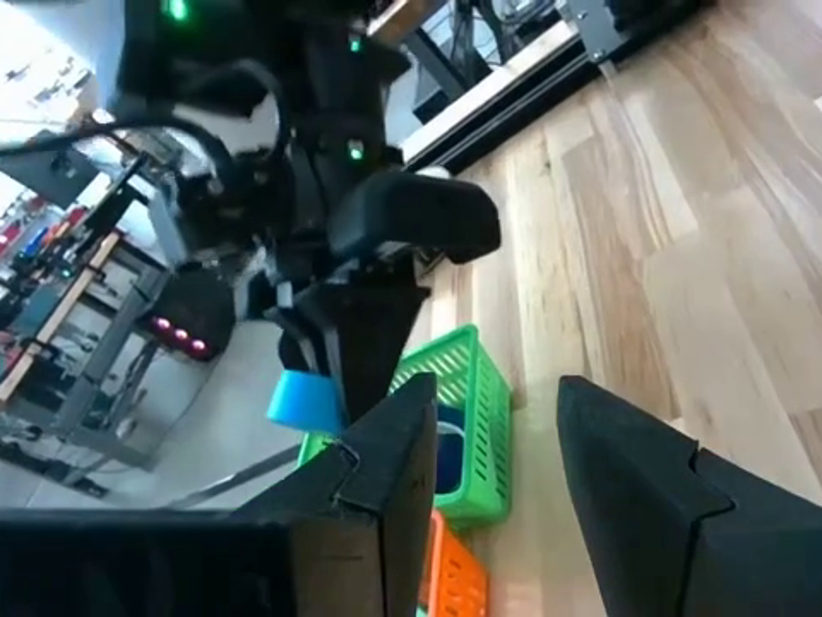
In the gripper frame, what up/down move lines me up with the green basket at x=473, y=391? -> Down by 3.7 in.
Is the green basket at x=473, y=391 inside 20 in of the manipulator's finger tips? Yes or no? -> Yes.
